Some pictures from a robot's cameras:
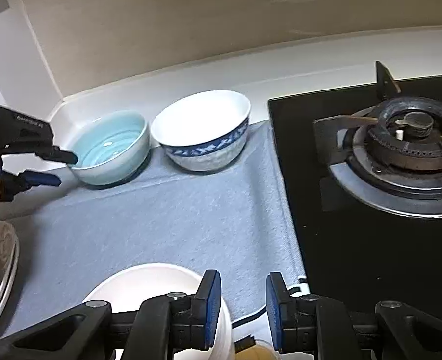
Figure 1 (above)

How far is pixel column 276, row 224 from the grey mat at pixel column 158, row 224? 135 millimetres
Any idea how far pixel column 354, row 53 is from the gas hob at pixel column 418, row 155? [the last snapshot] 299 millimetres
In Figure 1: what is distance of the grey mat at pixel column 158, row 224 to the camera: 386 millimetres
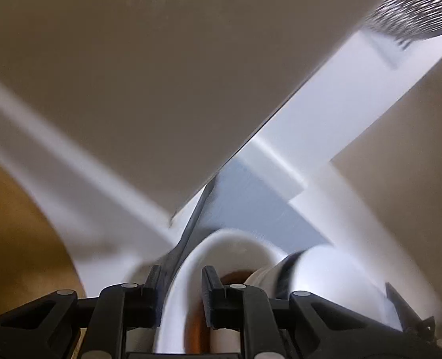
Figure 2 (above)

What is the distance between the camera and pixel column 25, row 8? 160 millimetres
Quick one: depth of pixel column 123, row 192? 224 millimetres
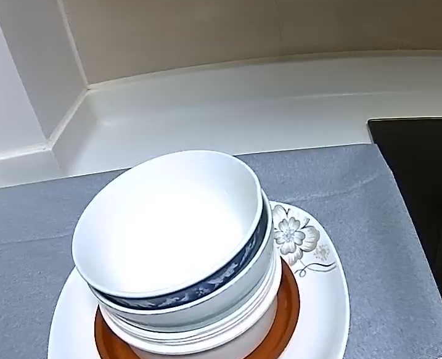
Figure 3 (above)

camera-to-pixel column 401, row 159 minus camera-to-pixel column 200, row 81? -147 millimetres
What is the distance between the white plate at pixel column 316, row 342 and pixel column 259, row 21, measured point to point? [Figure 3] 425 millimetres
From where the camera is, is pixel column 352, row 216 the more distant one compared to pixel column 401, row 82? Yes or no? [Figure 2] yes
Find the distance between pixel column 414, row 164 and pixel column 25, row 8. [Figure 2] 655 millimetres
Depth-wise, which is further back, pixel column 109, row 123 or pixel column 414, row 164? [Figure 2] pixel column 414, row 164
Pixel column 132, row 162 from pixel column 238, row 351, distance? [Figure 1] 268 millimetres
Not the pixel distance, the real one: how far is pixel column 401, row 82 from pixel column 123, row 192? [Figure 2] 364 millimetres
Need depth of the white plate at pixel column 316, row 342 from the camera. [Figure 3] 278 millimetres
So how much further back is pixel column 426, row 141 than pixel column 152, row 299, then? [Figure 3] 258 millimetres
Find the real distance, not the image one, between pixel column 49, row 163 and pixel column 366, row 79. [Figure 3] 411 millimetres
